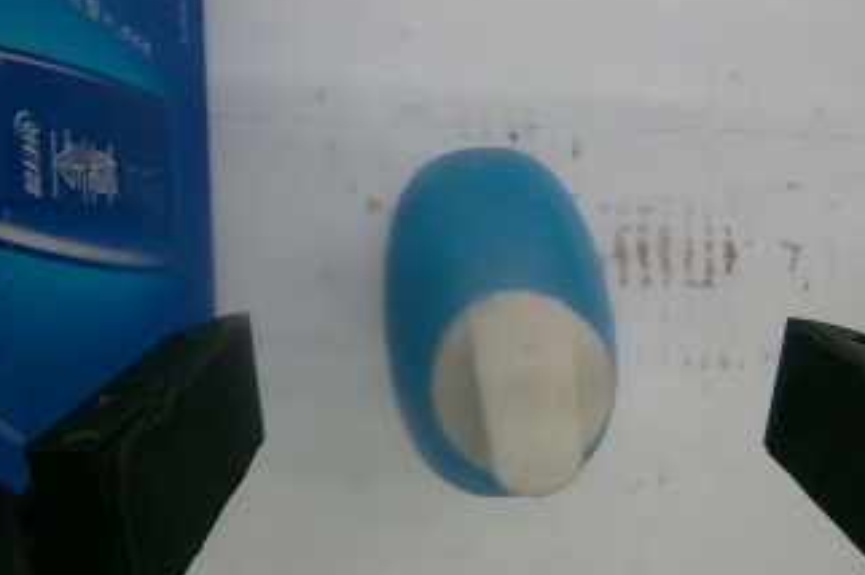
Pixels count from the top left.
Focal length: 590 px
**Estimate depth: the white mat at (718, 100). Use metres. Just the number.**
0.288

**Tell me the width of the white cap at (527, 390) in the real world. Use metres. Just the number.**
0.032

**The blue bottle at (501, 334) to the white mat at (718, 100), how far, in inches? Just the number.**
9.7

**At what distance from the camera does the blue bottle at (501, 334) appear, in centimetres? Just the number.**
10.1

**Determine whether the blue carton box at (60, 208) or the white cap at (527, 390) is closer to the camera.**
white cap

